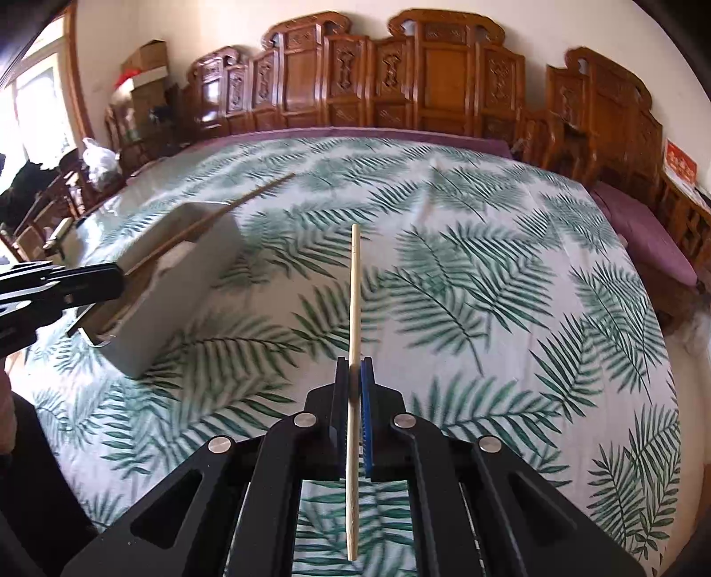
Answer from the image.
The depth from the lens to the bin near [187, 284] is 22.1cm.
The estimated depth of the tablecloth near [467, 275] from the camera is 24.4cm.
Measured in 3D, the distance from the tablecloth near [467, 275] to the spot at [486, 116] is 105.8cm.
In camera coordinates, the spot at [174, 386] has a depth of 18.2cm.
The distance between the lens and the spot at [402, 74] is 87.6cm.
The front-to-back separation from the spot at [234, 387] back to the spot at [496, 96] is 60.3cm.
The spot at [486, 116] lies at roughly 85.3cm from the camera.
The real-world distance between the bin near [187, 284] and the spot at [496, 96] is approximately 124.8cm.
